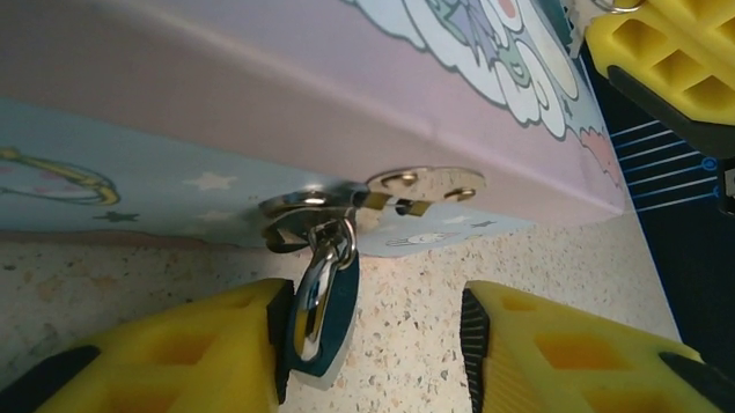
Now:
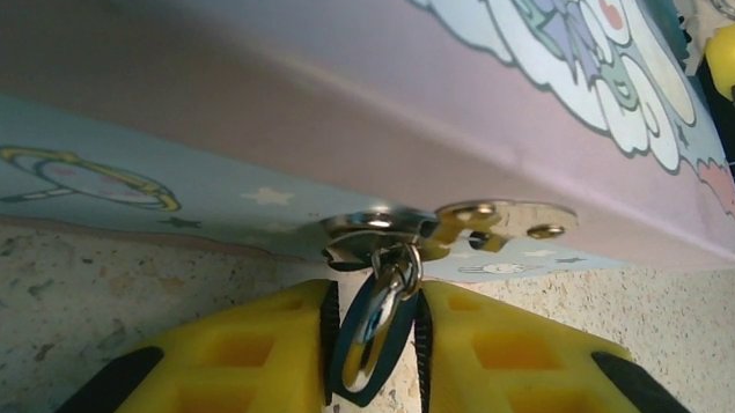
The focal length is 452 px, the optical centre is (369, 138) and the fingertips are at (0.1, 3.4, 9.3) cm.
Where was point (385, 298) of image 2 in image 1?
[322, 269]
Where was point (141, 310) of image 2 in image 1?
[74, 312]
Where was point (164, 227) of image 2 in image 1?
[100, 223]
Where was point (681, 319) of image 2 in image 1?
[578, 273]
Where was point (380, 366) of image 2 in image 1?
[326, 331]
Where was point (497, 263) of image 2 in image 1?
[420, 233]
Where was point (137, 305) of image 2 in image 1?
[69, 308]
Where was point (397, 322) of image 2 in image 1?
[337, 291]
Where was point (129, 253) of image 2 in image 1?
[55, 256]
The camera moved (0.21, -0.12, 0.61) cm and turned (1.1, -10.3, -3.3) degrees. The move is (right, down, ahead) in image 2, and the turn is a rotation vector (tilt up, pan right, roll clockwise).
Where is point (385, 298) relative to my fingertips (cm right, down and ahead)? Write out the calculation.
Same point in image 1: (322, 269)
Lens distortion: small
Corrected for the turn = (322, 269) rotated by (-1.1, 10.3, 3.3) degrees = (396, 277)
Parallax in y = 277 - 298 = -21 px
Pixels from centre = 277 - 138 = 139 px
Depth = (focal length · move down - pixels from centre · move ahead) / parallax = (452 · (-0.12) - 139 · 0.61) / (-21) = (-54.24 - 84.79) / (-21) = -139.03 / (-21) = 6.6 cm
Right of the camera = (x - centre x) · depth / focal length = (385 - 369) · 6.6 / 452 = 0.2 cm
Down from the camera = (y - centre y) · depth / focal length = (298 - 138) · 6.6 / 452 = 2.3 cm
From the fingertips = (right, down, depth) - fingertips = (0.2, 2.3, 6.6) - (0.1, 3.4, 9.3) = (0.1, -1.1, -2.7) cm
Between the fingers? no
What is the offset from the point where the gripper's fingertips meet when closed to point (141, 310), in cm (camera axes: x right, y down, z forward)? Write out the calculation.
Same point in image 1: (74, 312)
Lens distortion: small
Corrected for the turn = (74, 312) rotated by (-1.1, 10.3, 3.3) degrees = (169, 292)
Parallax in x = 169 - 141 = 28 px
Pixels from centre = 169 - 369 = -200 px
Depth = (focal length · move right - pixels from centre · move ahead) / parallax = (452 · 0.21 - (-200) · 0.61) / 28 = (94.92 - (-122)) / 28 = 216.92 / 28 = 7.7 cm
Right of the camera = (x - centre x) · depth / focal length = (141 - 369) · 7.7 / 452 = -3.9 cm
Down from the camera = (y - centre y) · depth / focal length = (310 - 138) · 7.7 / 452 = 2.9 cm
From the fingertips = (right, down, depth) - fingertips = (-3.9, 2.9, 7.7) - (0.1, 3.4, 9.3) = (-4.0, -0.5, -1.6) cm
Between the fingers? maybe
